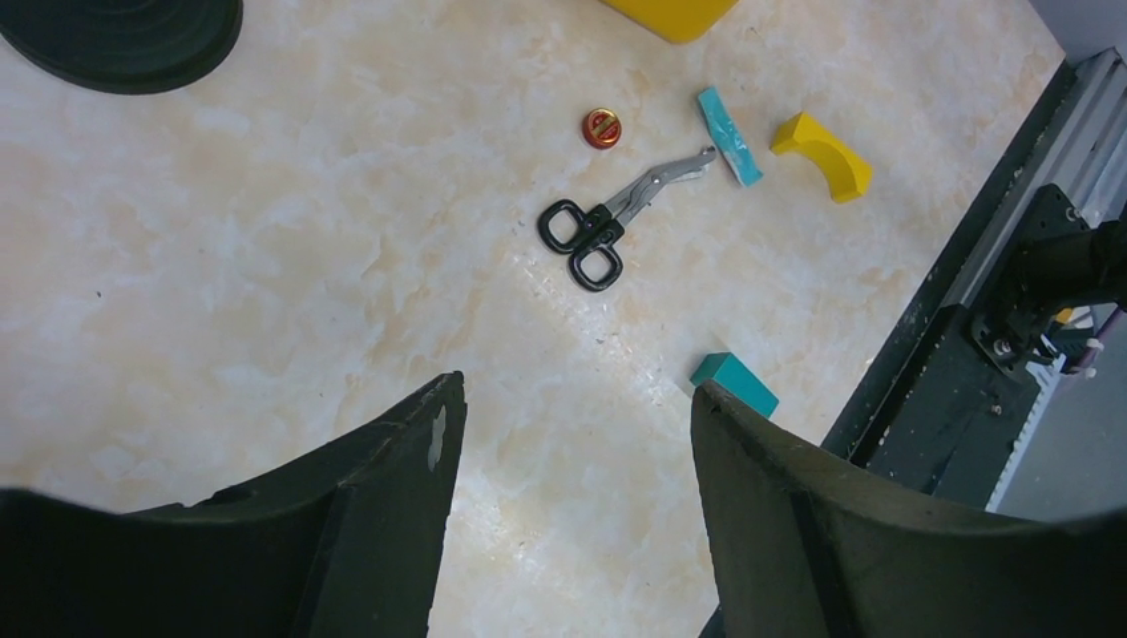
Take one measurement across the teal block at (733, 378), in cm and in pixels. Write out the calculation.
True span ~ 5.4 cm
Edges: (701, 364), (776, 397)
Span in pixels = sqrt((776 - 701)**2 + (397 - 364)**2) = 82 px
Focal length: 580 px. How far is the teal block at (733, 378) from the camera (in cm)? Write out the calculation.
Distance from the camera = focal length * true span / span in pixels = 580 * 5.4 / 82 = 38.2 cm
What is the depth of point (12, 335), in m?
0.262
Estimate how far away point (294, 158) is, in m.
0.313
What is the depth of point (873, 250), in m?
0.460
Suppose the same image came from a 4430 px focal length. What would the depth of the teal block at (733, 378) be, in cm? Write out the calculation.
Distance from the camera = focal length * true span / span in pixels = 4430 * 5.4 / 82 = 291.7 cm
